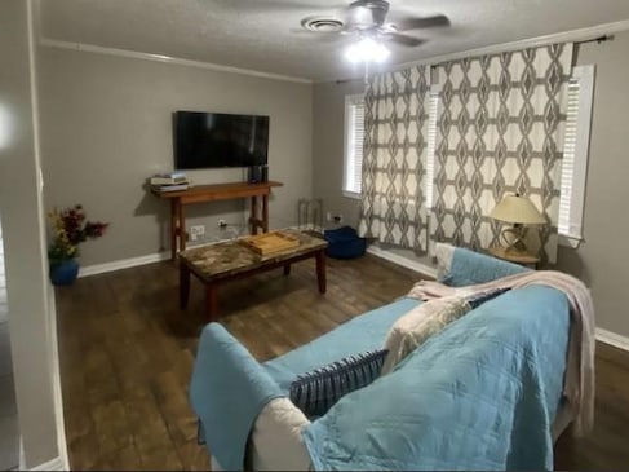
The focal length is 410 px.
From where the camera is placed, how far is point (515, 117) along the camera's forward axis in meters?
2.93

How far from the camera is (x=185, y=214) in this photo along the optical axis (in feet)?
14.0

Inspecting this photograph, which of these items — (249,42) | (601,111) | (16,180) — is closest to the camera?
(16,180)

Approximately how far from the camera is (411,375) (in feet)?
3.32

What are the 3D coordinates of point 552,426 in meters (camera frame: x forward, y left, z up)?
(1.61, -0.97, -0.77)

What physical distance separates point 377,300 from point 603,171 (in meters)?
1.81

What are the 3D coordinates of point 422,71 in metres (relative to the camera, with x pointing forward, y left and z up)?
(3.56, -0.97, 1.45)

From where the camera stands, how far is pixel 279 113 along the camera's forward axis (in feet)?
15.7

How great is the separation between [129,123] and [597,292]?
4017 mm

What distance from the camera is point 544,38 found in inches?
107

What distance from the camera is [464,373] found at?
1.02 m

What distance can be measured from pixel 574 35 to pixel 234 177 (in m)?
3.32

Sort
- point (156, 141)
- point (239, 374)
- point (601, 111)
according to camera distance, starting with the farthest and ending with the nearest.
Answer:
point (156, 141) → point (601, 111) → point (239, 374)

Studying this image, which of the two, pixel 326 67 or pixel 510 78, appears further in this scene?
pixel 326 67

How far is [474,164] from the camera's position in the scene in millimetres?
3240

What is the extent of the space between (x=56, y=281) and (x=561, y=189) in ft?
13.0

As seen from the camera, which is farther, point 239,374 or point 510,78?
point 510,78

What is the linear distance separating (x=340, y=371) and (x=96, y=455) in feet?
2.86

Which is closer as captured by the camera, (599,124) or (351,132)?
(599,124)

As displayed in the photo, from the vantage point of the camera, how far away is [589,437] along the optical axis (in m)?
1.77

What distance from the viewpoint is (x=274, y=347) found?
254cm

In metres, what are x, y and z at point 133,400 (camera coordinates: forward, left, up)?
(1.94, 0.85, -0.77)

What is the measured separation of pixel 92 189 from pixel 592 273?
13.3 ft
